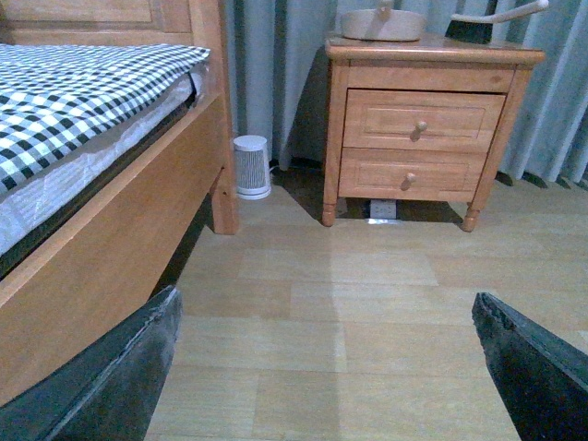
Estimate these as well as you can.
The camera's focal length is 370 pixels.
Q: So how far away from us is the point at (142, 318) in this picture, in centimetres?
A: 8.1 centimetres
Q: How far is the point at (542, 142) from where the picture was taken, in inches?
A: 51.4 inches
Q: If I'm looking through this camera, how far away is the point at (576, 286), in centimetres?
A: 90.0 centimetres
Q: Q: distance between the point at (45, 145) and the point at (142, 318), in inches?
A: 11.8 inches
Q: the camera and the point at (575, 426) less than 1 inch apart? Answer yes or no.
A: no
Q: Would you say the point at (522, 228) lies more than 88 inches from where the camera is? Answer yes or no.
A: no
